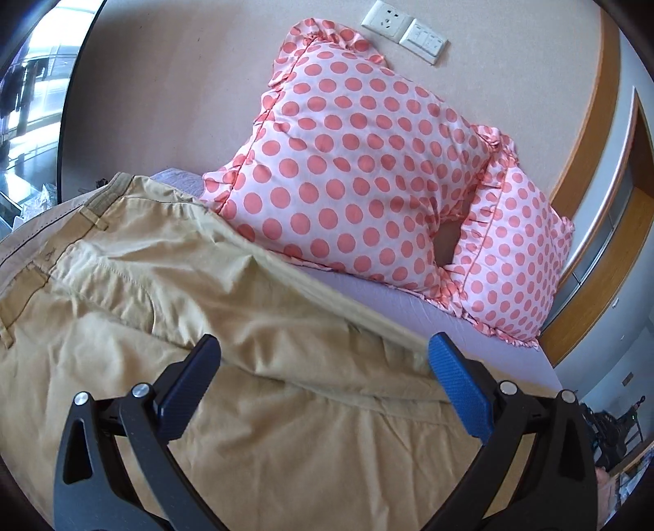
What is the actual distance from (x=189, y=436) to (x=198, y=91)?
1.875ft

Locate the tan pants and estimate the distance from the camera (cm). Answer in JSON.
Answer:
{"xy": [164, 327], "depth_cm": 16.5}

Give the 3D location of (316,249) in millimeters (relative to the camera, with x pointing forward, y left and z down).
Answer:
(348, 14, -24)

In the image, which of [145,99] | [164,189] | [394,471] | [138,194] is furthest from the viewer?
[145,99]

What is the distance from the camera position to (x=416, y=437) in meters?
0.196

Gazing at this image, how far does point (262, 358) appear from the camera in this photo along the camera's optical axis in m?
0.187

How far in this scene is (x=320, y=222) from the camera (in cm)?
33.8

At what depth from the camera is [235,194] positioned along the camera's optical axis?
0.324 meters

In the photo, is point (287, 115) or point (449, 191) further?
point (449, 191)

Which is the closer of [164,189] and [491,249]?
[164,189]

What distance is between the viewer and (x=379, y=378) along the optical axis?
0.725ft

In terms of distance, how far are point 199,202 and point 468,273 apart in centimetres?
52.0

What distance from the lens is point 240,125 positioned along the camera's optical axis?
42.7 cm

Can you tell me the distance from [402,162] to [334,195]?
0.138m

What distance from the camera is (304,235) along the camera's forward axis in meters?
0.337

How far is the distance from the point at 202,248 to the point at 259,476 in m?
0.245

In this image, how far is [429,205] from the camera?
1.413ft

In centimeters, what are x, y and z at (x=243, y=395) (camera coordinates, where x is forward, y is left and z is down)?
(16.5, 6.2, 9.7)
